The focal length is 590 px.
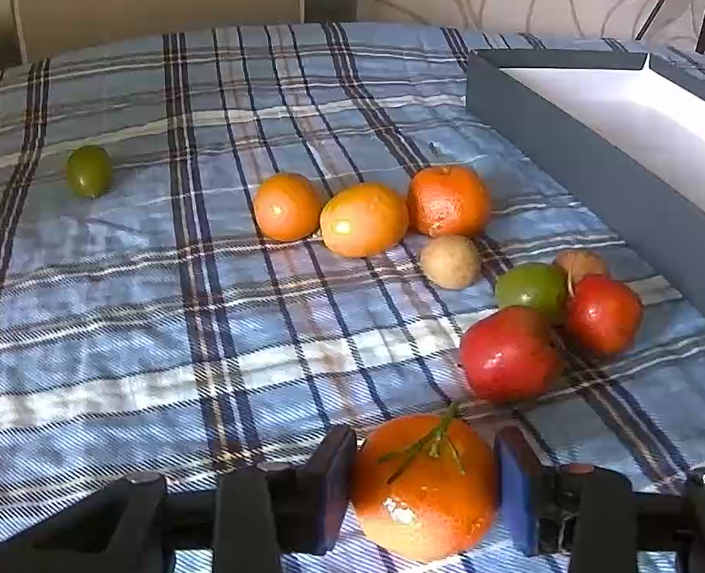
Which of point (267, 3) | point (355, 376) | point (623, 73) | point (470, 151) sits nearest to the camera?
point (355, 376)

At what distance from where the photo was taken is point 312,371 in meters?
0.210

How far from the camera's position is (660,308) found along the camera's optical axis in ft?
0.767

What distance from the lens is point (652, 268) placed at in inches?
10.09

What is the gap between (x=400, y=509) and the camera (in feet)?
0.409

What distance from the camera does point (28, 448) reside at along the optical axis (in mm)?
179

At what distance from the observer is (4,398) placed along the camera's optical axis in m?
0.196

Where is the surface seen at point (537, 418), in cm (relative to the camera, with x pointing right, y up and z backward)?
(6.1, -4.4, -18.8)

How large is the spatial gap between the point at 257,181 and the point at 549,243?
154 mm

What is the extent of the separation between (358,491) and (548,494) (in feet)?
0.161

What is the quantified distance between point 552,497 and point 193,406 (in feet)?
0.445

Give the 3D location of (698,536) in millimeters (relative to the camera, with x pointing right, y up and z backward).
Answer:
(50, -37, -71)

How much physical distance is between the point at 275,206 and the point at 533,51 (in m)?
0.244

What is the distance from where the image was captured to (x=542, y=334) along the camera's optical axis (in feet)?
0.598

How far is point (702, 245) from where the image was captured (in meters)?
0.217

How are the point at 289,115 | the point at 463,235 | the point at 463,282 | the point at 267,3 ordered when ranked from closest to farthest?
the point at 463,282
the point at 463,235
the point at 289,115
the point at 267,3

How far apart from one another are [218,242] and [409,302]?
9.4 centimetres

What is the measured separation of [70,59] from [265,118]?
0.171 meters

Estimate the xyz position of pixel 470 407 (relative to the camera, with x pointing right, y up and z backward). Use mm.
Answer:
(39, -41, -195)

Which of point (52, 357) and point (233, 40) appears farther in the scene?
point (233, 40)

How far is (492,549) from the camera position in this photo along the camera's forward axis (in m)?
0.149

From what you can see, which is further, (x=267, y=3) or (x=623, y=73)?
(x=267, y=3)

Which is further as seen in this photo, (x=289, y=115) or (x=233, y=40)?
(x=233, y=40)
